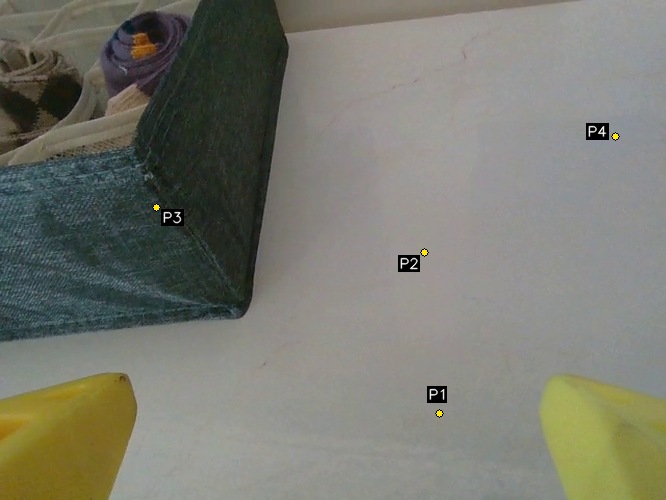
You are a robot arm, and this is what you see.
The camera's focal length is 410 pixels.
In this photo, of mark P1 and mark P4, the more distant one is mark P4.
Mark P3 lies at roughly 14.7 centimeters from the camera.
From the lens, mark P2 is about 20.8 centimeters away.
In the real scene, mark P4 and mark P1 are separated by 19.7 centimeters, point to point.
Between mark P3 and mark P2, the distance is 12.7 centimeters.
